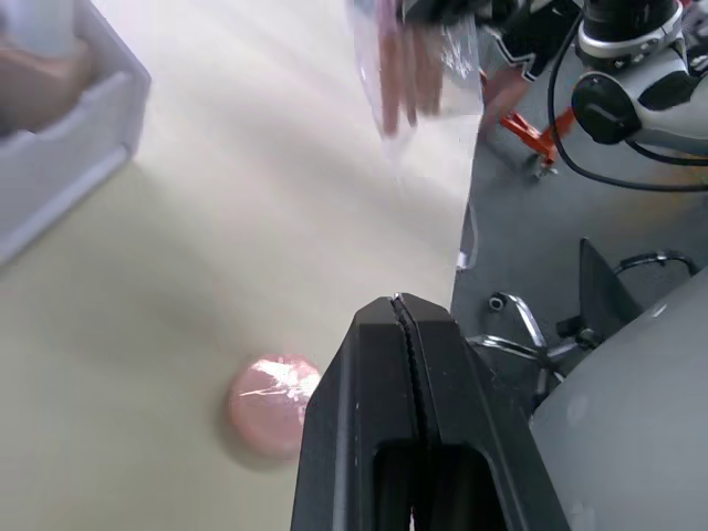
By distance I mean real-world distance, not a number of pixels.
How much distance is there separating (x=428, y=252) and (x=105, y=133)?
24.8cm

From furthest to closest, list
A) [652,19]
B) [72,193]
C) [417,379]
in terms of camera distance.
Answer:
1. [652,19]
2. [72,193]
3. [417,379]

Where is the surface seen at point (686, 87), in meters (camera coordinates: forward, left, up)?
(0.315, -0.244, 0.129)

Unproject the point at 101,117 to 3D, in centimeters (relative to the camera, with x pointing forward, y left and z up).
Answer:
(22.2, 13.0, 7.5)

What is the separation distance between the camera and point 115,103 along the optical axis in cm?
22.8

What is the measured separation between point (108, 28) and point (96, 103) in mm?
42

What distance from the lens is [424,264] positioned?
0.359 m

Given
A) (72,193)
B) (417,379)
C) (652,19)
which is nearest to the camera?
(417,379)

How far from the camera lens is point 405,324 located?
0.076 m

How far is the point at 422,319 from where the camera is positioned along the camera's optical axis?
0.250ft

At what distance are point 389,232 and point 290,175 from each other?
0.092 meters

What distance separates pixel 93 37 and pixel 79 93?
30 millimetres

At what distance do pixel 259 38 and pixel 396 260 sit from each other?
0.266 metres

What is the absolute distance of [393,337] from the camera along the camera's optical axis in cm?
7.2

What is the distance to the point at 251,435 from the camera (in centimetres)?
22.0

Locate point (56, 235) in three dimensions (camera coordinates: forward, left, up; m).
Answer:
(0.231, 0.159, 0.016)

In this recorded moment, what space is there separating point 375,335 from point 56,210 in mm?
222

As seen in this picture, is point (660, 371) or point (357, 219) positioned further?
point (357, 219)

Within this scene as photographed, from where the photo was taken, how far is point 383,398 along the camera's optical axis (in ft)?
0.201

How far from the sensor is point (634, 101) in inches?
13.15

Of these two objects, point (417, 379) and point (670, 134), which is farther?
point (670, 134)

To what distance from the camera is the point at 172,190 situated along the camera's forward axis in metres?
0.281

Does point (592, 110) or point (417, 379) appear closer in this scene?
point (417, 379)
